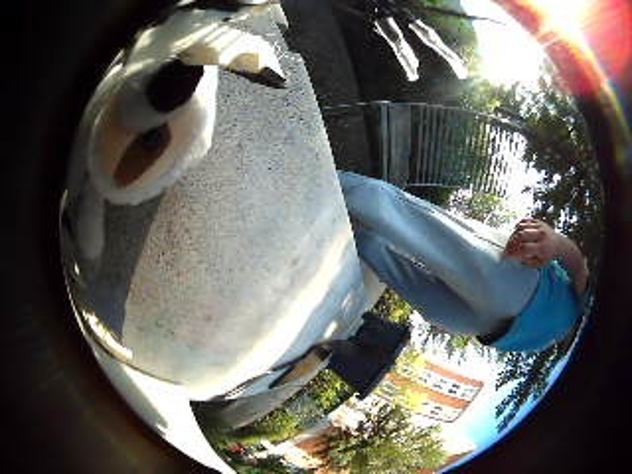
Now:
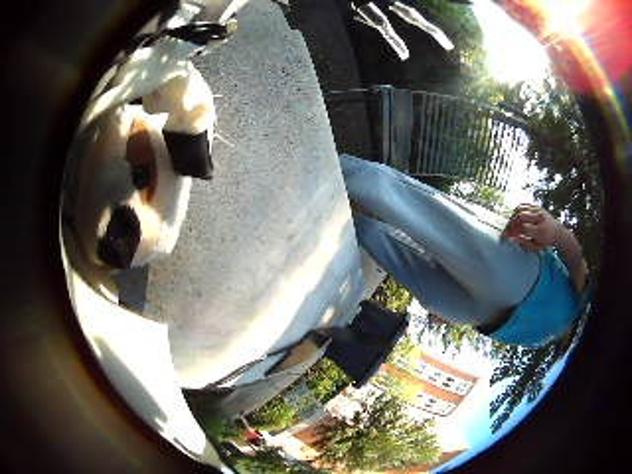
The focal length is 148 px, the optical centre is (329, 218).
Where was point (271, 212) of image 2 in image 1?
[276, 241]
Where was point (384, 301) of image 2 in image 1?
[386, 310]
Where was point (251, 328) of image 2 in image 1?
[257, 346]
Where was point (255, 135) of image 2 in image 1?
[258, 170]
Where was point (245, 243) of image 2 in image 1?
[252, 272]
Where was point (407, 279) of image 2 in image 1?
[408, 294]
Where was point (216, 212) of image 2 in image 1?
[223, 245]
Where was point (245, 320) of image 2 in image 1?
[252, 340]
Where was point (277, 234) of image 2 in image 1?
[282, 261]
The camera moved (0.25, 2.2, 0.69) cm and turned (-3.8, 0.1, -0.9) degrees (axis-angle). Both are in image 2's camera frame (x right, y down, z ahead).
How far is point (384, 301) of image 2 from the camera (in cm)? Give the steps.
In image 1: (386, 310)
Lens distortion: too large to triangulate
Depth ≈ 357.2 cm
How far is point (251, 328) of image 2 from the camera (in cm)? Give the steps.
In image 1: (257, 346)
Lens distortion: too large to triangulate
Depth ≈ 19.3 cm
